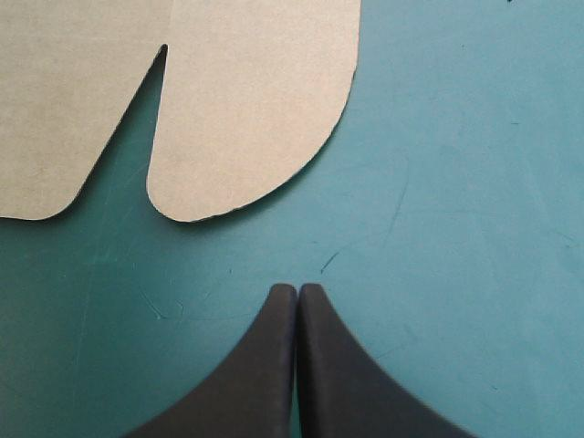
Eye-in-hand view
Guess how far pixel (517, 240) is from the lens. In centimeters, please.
about 20.3 cm
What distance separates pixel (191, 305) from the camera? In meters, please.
about 0.201 m
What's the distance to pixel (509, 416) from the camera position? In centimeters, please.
about 18.1 cm
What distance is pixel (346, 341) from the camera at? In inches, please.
about 3.5 in
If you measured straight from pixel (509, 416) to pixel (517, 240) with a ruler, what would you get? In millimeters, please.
about 73 mm
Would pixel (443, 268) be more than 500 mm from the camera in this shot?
nope
